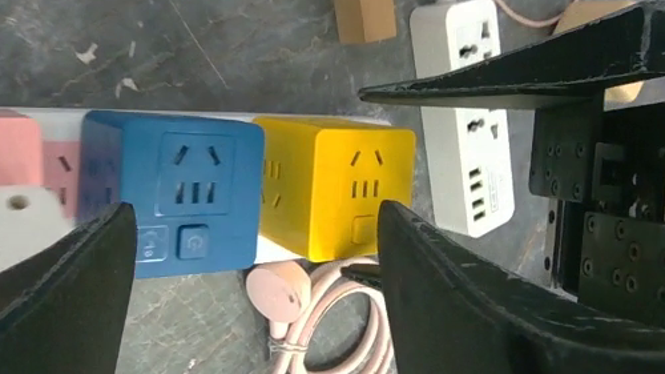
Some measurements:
Q: If the blue plug at (174, 187)'s image x-coordinate (increasing rightward) were mistakenly reported using the yellow plug at (341, 187)'s, would the value be too large or too small?
A: too large B: too small
A: A
Q: If someone at the camera is told to take the leftmost of the two, which do they pick, the blue plug at (174, 187) or the yellow plug at (341, 187)?
A: the yellow plug B: the blue plug
A: B
